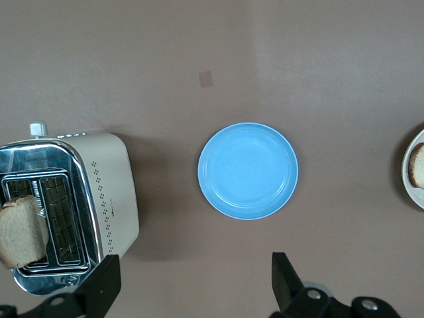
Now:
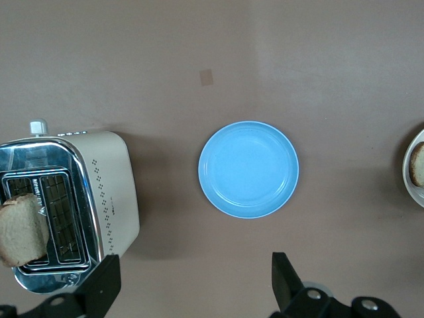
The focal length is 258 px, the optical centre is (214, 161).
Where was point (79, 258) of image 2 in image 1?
[79, 260]
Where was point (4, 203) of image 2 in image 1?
[4, 205]
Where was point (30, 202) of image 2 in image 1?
[29, 204]
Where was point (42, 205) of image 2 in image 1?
[42, 207]
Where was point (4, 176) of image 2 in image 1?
[4, 178]
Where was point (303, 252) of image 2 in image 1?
[302, 254]
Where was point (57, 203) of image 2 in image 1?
[57, 204]
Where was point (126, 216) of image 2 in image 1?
[126, 218]
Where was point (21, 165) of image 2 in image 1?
[21, 167]
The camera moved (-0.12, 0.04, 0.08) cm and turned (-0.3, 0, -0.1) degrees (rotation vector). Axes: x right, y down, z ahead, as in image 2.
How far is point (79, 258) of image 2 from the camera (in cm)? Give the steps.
In image 1: (79, 260)
Lens distortion: small
Corrected for the turn = (79, 260) rotated by (0.3, 0, 0.1) degrees = (79, 258)
Parallax in x = 79 − 79 = 0 px, too small to triangulate
Estimated depth ≈ 39.6 cm
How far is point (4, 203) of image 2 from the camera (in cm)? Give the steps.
In image 1: (4, 205)
Lens distortion: small
Corrected for the turn = (4, 205) rotated by (0.3, 0, 0.1) degrees = (4, 203)
Parallax in x = 4 − 4 = 0 px, too small to triangulate
Estimated depth ≈ 36.4 cm
